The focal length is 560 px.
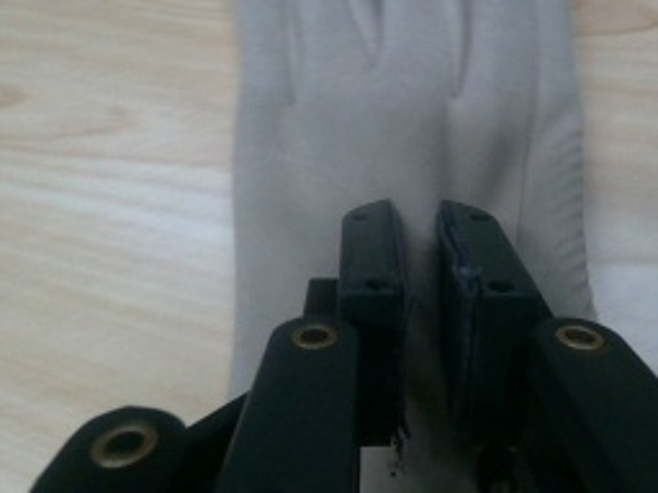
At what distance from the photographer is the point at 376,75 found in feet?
0.414

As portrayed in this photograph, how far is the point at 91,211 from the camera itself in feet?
0.454

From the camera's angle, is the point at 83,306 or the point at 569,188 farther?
the point at 83,306

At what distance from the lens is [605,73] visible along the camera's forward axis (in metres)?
0.134

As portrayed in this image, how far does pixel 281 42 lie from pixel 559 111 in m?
0.072

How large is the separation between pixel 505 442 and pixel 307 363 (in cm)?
3.3

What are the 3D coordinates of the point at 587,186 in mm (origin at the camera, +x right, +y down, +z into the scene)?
(55, -13, 115)

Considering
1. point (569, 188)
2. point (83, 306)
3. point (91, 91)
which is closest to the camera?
point (569, 188)

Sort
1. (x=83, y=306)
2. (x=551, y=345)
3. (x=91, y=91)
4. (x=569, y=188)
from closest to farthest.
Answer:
(x=551, y=345), (x=569, y=188), (x=83, y=306), (x=91, y=91)

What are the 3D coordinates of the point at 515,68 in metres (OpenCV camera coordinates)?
(0.041, -0.039, 0.119)

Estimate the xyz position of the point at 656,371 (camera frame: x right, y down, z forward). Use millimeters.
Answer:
(63, 24, 105)

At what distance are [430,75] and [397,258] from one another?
56 mm

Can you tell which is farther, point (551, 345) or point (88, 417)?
point (88, 417)

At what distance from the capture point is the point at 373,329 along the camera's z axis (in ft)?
0.254

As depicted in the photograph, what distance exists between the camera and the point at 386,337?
3.06 inches

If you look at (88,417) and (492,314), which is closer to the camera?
(492,314)

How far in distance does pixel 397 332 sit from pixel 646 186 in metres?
0.079

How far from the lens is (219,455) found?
2.66 inches

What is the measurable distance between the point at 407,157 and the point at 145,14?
102mm

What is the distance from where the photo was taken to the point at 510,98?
4.50 inches

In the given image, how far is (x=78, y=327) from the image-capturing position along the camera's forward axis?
126 mm

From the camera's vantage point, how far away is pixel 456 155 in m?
0.111

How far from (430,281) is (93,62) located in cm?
12.1
